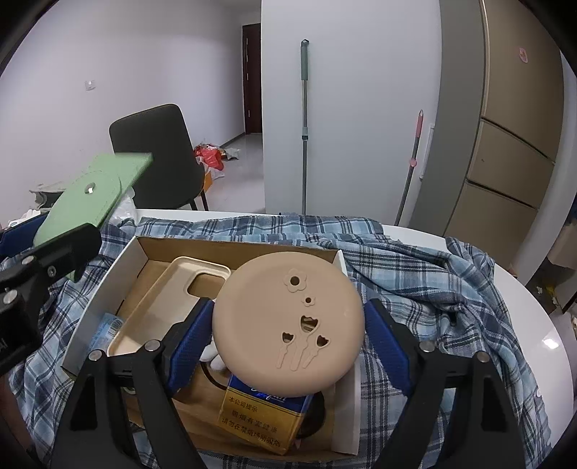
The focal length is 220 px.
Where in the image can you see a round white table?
(541,343)

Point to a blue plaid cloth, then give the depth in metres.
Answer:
(415,267), 0.219 metres

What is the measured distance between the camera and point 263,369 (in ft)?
0.296

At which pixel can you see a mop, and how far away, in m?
(305, 126), 1.060 m

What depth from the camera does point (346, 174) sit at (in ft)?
3.917

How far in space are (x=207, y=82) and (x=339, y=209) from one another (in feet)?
8.310

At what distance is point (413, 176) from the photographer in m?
1.093

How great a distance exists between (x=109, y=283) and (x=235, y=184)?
213.8cm

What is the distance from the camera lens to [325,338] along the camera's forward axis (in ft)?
0.330

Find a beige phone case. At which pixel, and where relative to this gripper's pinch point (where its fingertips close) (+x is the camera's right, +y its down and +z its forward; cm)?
[162, 307], offset (-12.2, 2.8, 5.5)

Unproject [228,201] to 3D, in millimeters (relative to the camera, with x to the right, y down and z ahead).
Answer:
(-536, -355, 1934)

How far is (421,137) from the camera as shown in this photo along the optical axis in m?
0.944

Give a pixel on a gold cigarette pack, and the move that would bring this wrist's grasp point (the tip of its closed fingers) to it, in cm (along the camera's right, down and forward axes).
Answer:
(260,415), offset (-1.8, 7.4, -2.1)

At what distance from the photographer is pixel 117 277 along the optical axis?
7.42 inches

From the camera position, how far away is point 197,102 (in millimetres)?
2201

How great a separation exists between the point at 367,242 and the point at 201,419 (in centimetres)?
26.4

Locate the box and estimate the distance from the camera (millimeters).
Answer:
[152,249], 234 millimeters

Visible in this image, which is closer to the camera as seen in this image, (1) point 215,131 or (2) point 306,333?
(2) point 306,333

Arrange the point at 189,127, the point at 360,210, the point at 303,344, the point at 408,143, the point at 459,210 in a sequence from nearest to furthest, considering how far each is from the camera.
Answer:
the point at 303,344 → the point at 459,210 → the point at 408,143 → the point at 360,210 → the point at 189,127

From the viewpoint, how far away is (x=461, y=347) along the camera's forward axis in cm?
12.5

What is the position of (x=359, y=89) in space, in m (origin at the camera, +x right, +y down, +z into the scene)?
(0.362, -0.767, 0.889)

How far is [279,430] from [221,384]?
0.218 ft
